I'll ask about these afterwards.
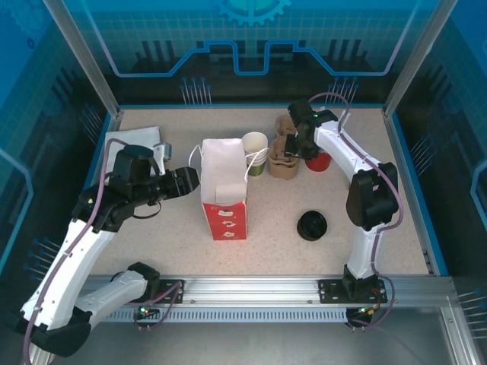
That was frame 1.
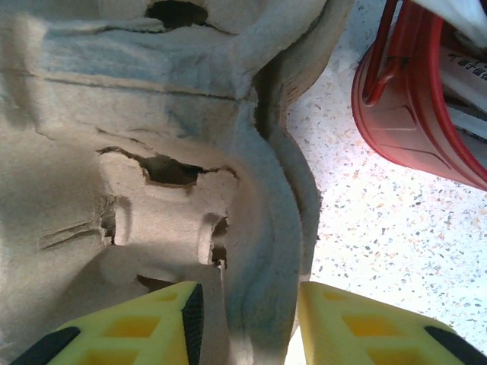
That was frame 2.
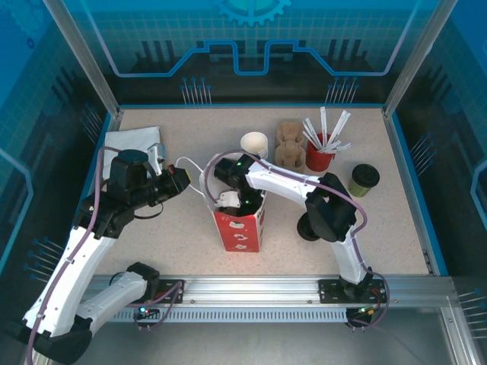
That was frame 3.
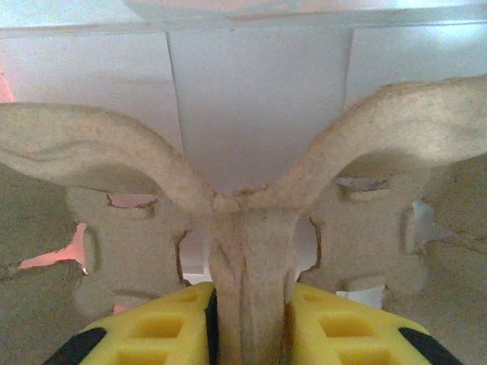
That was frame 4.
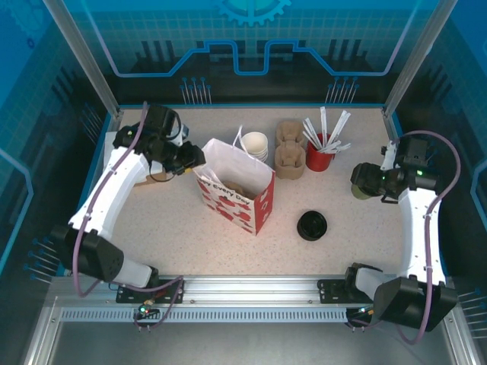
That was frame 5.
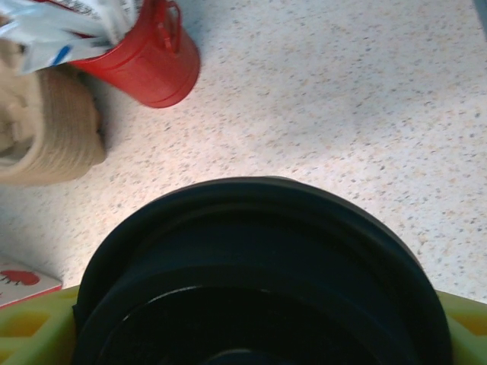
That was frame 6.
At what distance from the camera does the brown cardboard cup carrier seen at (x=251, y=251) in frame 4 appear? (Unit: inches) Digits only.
2.4
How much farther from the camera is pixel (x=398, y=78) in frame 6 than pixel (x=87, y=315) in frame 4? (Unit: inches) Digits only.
6.5
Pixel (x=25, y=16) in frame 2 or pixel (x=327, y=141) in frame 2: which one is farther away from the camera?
pixel (x=327, y=141) in frame 2
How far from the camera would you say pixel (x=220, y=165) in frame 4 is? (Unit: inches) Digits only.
5.1
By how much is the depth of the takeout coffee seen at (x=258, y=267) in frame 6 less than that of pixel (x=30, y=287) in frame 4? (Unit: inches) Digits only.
1.9
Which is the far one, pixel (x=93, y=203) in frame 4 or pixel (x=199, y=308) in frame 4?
pixel (x=93, y=203) in frame 4
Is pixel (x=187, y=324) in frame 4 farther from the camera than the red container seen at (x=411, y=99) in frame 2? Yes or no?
No
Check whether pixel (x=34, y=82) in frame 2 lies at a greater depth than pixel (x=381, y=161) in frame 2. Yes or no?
No
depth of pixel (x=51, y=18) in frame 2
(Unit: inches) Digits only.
3.0
